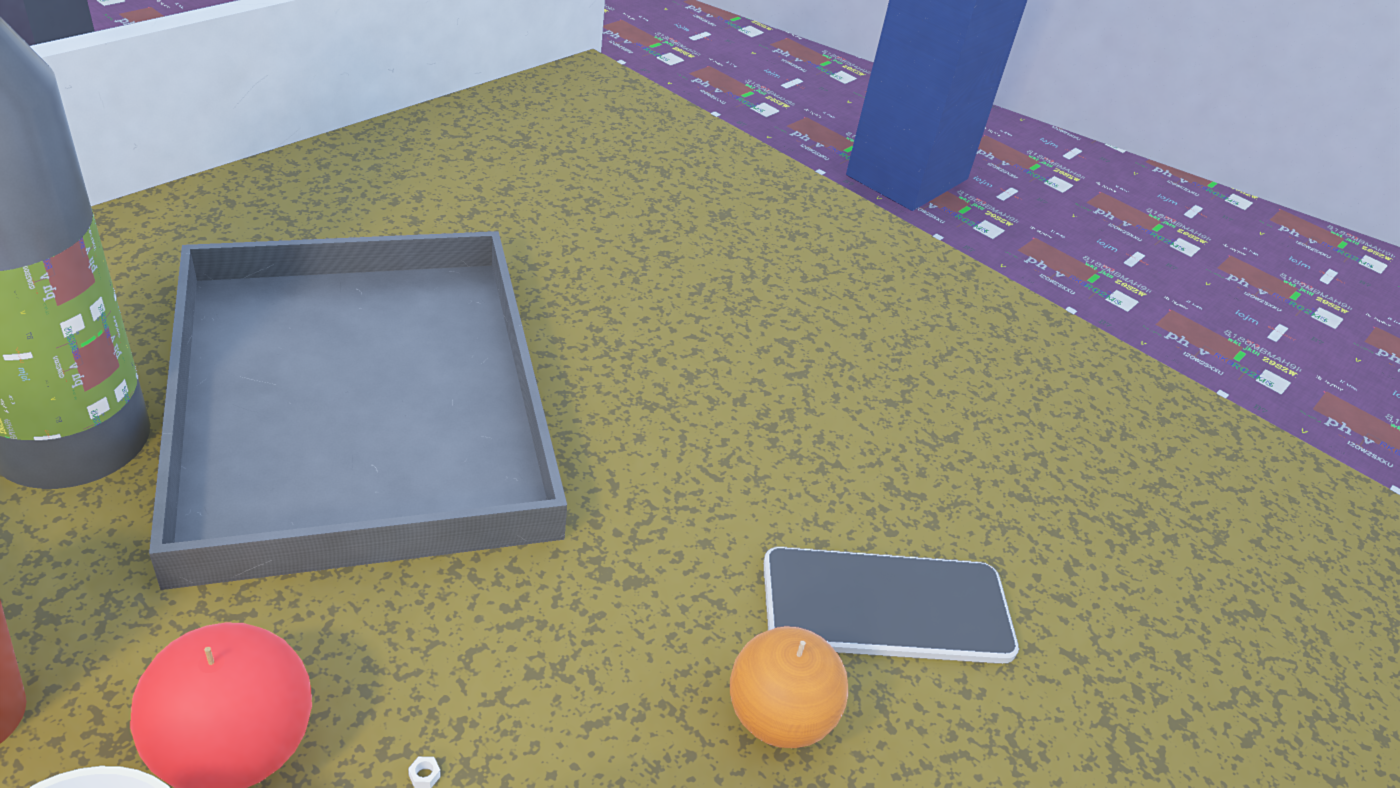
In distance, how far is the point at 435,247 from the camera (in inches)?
32.74

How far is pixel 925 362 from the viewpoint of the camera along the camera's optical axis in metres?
0.842

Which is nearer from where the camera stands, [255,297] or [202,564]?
[202,564]

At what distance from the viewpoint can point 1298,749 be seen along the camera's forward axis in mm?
620

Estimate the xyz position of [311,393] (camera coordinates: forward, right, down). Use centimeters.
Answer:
(72.5, -25.7, 0.0)

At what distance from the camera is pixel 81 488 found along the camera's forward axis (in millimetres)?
645

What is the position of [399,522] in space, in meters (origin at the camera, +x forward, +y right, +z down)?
(0.617, -0.169, 0.072)

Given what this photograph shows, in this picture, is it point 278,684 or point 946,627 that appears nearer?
point 278,684

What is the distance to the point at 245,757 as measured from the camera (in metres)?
0.486

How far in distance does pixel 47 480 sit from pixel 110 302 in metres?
0.116

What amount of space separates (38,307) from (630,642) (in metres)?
0.357

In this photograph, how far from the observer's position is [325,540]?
609mm

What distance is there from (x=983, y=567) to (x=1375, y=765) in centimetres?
23.7

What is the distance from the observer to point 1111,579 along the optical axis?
0.698 meters

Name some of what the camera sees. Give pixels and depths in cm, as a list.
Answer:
- phone (891,604): 64.9 cm
- nut (422,765): 54.1 cm

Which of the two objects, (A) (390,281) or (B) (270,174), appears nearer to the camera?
(A) (390,281)

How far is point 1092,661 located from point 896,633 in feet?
0.395

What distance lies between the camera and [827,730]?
55.6cm
